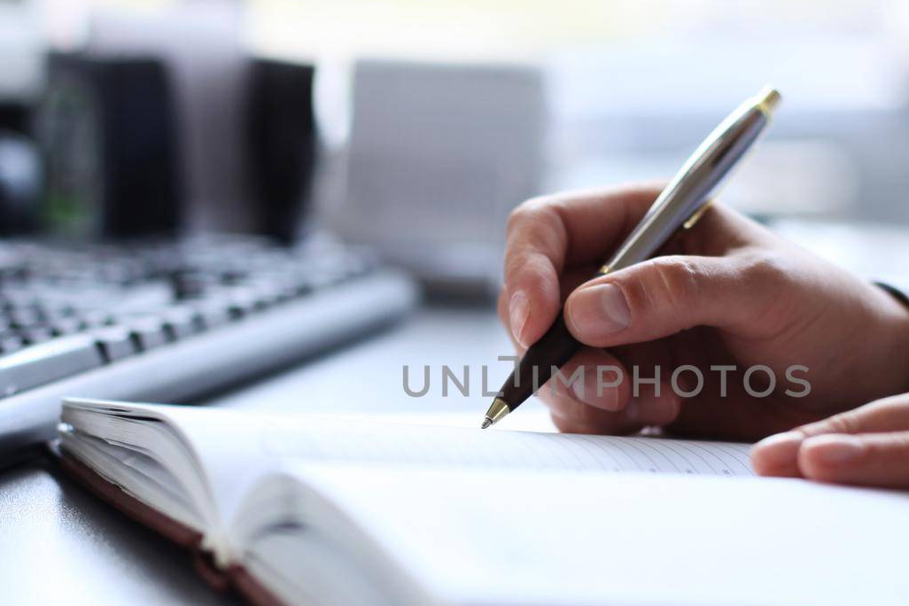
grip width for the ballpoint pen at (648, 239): 9 millimeters.
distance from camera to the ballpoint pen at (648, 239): 505 millimeters.
